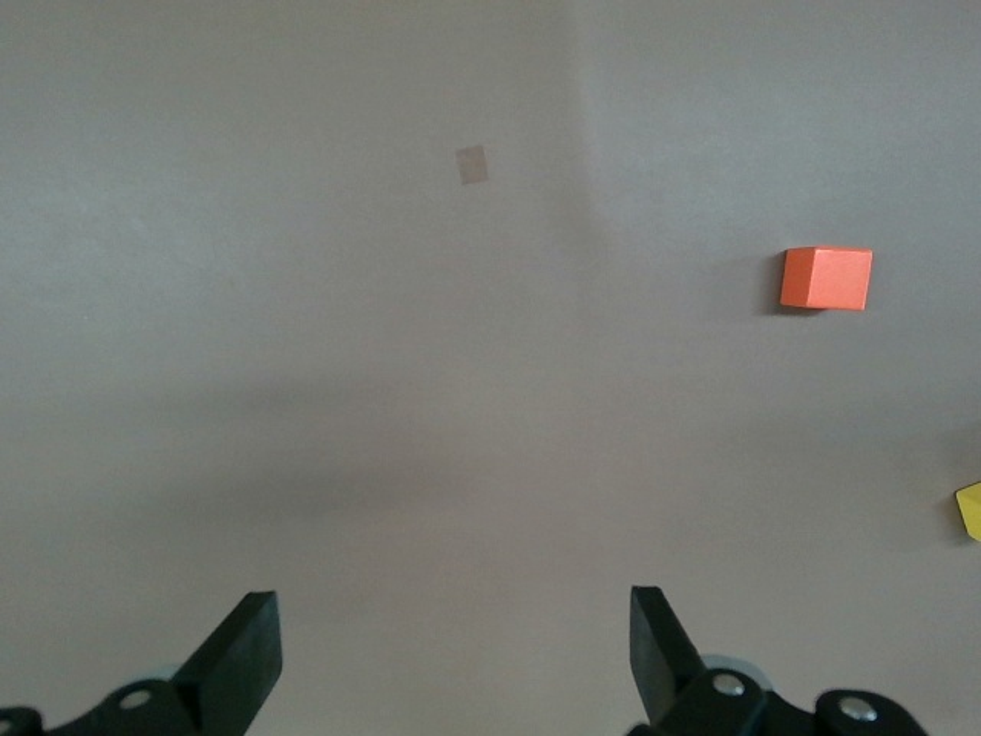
Operator: How much approach distance remains between the fingertips and the orange cube in metres? Number only.
Robot: 0.322
Operator: What's the sideways correction so the jaws line up with the orange cube in metres?
Robot: right: 0.277
Operator: Per the end effector's camera, does it need to go up or down to point at the orange cube?
Robot: up
